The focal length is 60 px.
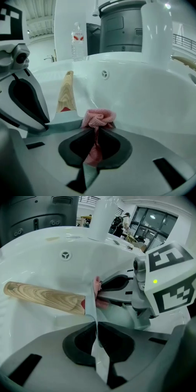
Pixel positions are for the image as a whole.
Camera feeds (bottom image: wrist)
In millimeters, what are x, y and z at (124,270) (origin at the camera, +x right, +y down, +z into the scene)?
(67, -60, 133)

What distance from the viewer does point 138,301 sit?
0.235ft

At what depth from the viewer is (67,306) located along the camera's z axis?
8.1 centimetres

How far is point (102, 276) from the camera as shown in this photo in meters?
0.195

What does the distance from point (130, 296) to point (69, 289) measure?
16.8cm

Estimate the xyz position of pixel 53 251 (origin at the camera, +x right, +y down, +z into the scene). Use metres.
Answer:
(-0.090, -0.089, 0.083)

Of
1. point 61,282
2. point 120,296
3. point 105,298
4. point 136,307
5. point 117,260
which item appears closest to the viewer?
point 136,307

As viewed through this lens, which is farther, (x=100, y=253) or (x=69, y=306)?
(x=100, y=253)

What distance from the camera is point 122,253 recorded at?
0.160m

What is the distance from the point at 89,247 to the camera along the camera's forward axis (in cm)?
11.3

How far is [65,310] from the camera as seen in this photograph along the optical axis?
79mm

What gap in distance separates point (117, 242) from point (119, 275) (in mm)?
146

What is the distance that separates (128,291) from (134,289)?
1.2cm

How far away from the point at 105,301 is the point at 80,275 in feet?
0.335

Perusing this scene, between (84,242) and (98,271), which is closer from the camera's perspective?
(84,242)

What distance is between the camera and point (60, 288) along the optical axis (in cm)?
15.5

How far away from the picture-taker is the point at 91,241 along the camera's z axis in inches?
4.14
